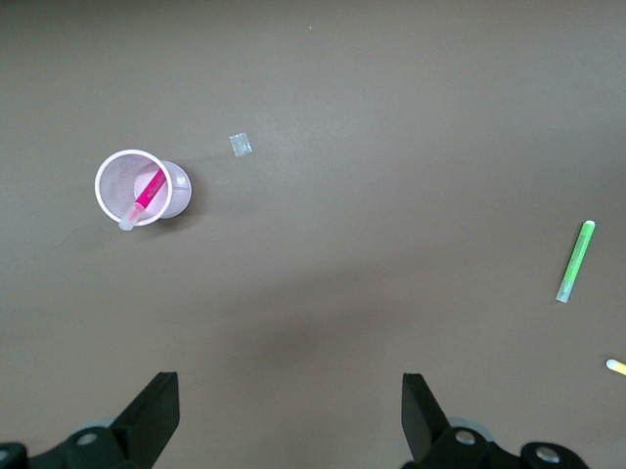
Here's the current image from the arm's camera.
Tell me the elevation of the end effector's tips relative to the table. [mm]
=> 398 millimeters
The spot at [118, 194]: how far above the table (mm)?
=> 53 millimeters
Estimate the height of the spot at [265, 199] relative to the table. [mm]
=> 0 millimeters
